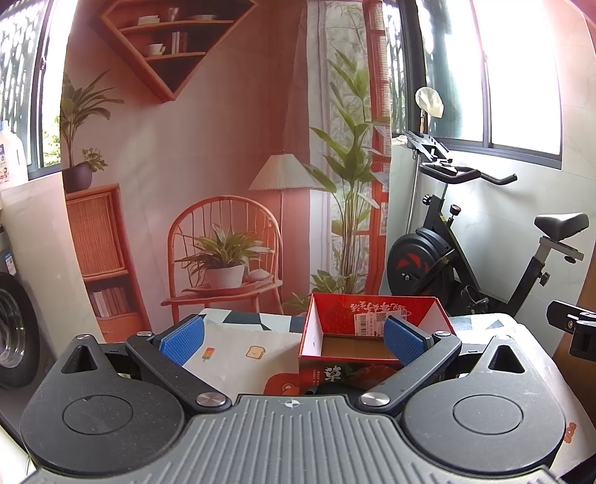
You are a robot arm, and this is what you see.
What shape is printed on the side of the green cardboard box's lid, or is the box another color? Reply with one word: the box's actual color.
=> Red
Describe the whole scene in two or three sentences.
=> In the foreground, a dark gray gripper with blue pads reaches toward an open cardboard box on a table with a patterned covering. Behind it is a pinkish backdrop showing a chair with a potted plant, a lamp and shelves. An exercise bike stands by a window on the right, and part of a front-loading washing machine is visible on the left.
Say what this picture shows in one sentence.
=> A gripper with blue pads is held over a table with an open cardboard box on it, in a room with an exercise bike and a backdrop showing a chair, a lamp and plants.
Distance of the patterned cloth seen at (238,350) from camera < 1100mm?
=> yes
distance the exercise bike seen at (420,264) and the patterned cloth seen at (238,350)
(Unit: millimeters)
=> 1064mm
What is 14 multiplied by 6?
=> It is 84.
